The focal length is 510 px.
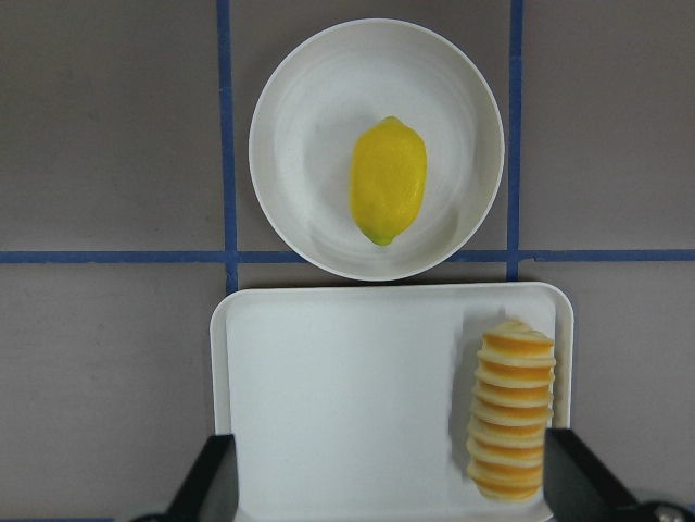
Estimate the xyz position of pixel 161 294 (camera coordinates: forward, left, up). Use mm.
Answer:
(428, 160, -28)

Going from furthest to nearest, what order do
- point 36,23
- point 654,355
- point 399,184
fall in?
point 654,355, point 36,23, point 399,184

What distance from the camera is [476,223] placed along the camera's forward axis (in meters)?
0.40

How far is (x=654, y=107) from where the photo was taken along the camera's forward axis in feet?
1.37

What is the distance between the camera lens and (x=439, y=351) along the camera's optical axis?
439mm

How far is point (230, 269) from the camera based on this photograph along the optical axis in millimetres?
427

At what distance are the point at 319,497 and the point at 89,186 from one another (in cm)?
33.3

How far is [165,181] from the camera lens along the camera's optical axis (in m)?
0.42

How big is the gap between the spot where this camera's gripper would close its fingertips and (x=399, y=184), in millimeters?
230

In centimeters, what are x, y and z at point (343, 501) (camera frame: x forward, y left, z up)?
(45.4, 0.6, -21.6)

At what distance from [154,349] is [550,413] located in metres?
0.34

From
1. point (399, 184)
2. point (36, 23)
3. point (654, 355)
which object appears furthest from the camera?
point (654, 355)

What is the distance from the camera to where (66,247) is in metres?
0.42

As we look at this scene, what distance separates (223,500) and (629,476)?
45.9cm

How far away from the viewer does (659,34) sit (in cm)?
41.1

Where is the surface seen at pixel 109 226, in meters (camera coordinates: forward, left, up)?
(0.420, 0.200, 0.029)

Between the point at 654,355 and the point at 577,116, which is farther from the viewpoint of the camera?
the point at 654,355

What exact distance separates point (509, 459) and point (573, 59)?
33.1 cm

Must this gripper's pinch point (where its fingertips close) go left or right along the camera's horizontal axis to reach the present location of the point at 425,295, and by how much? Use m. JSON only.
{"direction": "right", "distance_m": 0.053}

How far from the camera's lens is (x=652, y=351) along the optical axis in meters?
0.45

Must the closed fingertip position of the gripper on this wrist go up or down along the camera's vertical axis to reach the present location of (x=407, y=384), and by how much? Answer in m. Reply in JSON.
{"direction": "down", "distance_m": 0.050}

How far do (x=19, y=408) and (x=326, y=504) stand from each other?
28.2 centimetres

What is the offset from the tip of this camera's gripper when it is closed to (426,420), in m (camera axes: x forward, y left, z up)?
(0.286, -0.056, -0.083)

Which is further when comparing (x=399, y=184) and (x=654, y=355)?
(x=654, y=355)

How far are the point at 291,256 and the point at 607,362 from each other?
29.3 cm

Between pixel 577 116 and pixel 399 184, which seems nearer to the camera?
pixel 399 184

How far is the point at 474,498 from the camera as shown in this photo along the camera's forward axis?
458mm
